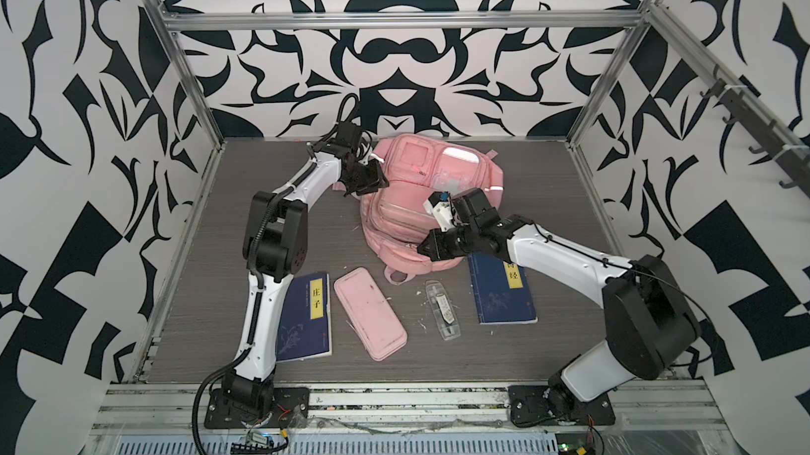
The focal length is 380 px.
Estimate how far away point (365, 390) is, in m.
0.785
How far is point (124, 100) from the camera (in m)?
0.834
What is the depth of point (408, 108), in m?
1.195
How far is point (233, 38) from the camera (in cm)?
101.1
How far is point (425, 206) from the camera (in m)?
0.850
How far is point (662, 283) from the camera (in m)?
0.469
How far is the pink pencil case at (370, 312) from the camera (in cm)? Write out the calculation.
Edges: (346, 272), (393, 352)
Physical size ~ 20.7 cm
Size in the image = sqrt((393 - 346)**2 + (352 - 272)**2) = 93 px
Distance from the camera = focal length * physical size / size in the image = 380 * 20.7 / 93 = 84.6 cm
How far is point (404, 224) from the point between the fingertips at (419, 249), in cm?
10.1
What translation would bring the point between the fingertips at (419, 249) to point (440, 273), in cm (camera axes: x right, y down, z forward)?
5.7, 6.8, 4.9
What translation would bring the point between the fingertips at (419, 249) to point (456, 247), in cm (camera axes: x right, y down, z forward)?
6.5, -2.5, -11.0
